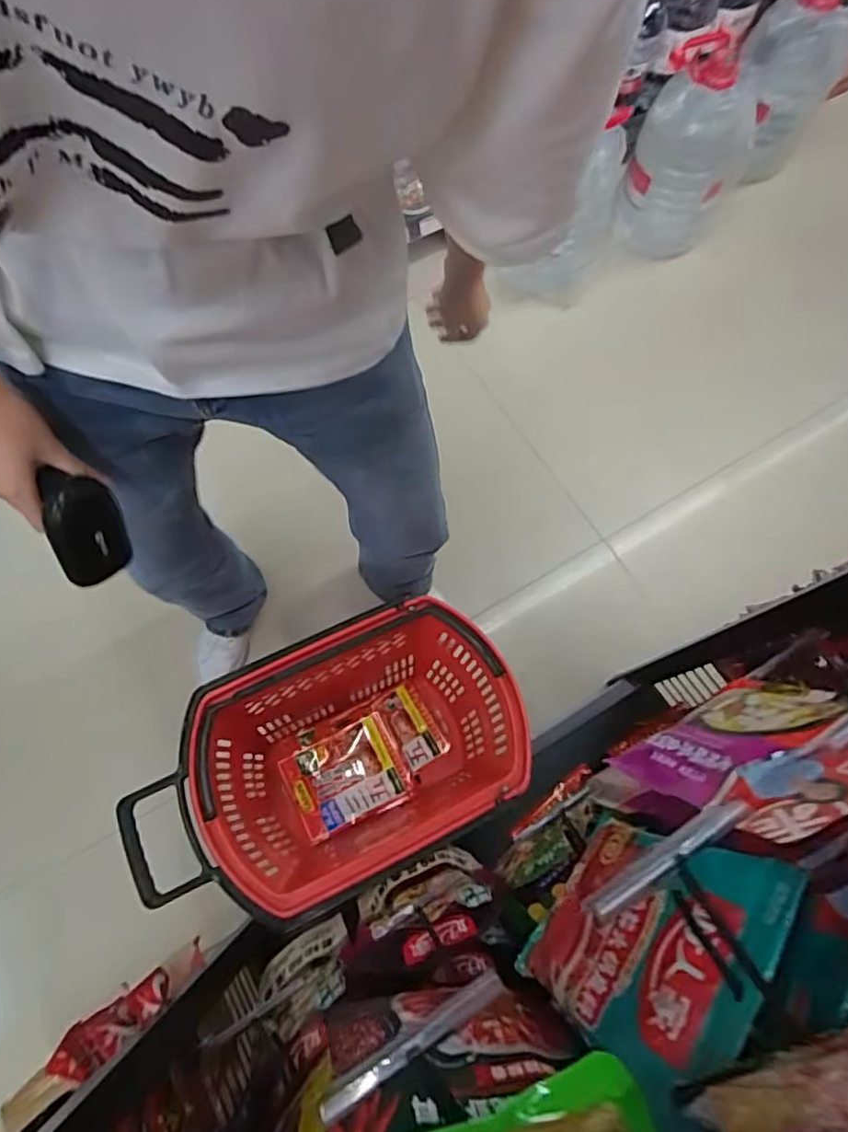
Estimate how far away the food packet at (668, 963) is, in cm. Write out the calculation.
Endpoints: (727, 848), (635, 1075)
Physical size ≈ 18.0 cm
Size in the image = √((727 - 635)² + (1075 - 848)²) = 245 px
Focal length ≈ 610 px
Depth = focal length × physical size / size in the image = 610 × 18.0 / 245 = 44.8 cm
